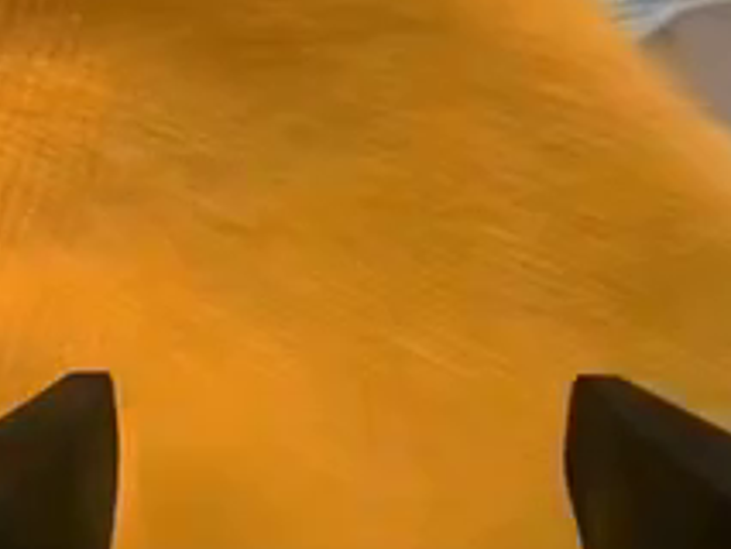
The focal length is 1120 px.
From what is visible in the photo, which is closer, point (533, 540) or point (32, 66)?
point (32, 66)

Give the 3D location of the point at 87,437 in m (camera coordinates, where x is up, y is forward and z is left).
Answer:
(-0.013, 0.091, 0.023)

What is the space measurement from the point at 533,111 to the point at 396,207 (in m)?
0.022

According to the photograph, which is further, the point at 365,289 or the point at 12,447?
the point at 365,289

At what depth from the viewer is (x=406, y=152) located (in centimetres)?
14.9

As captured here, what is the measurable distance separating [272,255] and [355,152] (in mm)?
18

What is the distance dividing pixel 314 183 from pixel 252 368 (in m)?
0.028

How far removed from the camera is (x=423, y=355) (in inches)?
6.23

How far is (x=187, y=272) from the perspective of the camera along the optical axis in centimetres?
15.3

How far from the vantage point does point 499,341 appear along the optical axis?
0.158m

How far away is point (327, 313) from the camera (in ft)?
0.512

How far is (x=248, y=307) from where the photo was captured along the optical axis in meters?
0.155

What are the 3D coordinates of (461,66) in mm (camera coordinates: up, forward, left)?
(27, 144, -12)

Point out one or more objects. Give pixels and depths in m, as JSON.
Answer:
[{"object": "orange microfiber towel", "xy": [180, 200], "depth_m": 0.150}]

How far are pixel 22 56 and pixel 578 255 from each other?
7.9 cm

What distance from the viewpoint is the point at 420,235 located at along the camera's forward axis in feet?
0.503

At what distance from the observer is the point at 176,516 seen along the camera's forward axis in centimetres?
15.6
